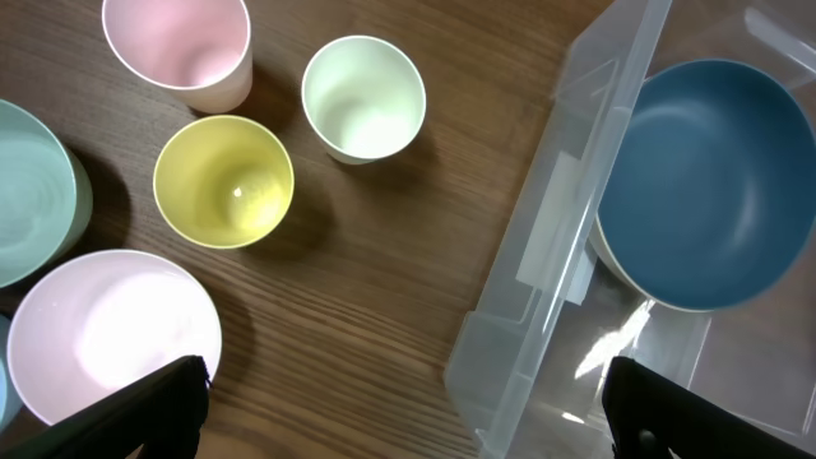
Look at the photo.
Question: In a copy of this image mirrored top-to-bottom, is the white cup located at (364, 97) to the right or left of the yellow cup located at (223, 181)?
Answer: Right

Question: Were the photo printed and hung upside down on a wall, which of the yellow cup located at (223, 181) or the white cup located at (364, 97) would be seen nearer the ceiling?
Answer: The yellow cup

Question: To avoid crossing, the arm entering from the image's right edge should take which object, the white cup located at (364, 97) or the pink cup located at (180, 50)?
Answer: The white cup

